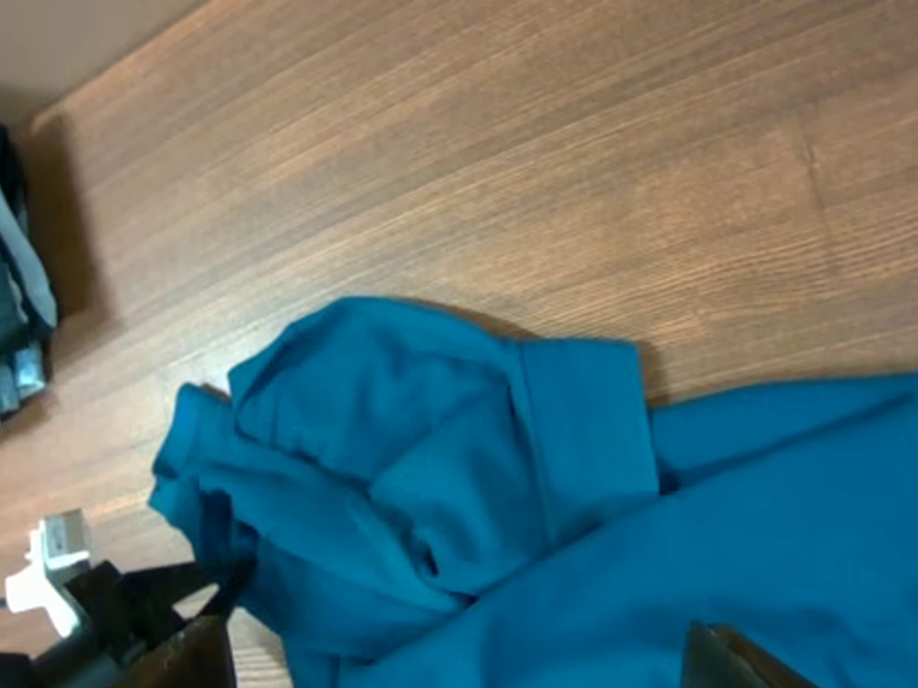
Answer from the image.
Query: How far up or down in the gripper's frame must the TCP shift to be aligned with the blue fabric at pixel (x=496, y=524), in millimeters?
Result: Go 180 millimeters down.
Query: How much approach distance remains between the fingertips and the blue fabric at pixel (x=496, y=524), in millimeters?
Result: Around 287 millimeters to go.
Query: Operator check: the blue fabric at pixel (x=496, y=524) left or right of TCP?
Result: Right, as far as I can tell.
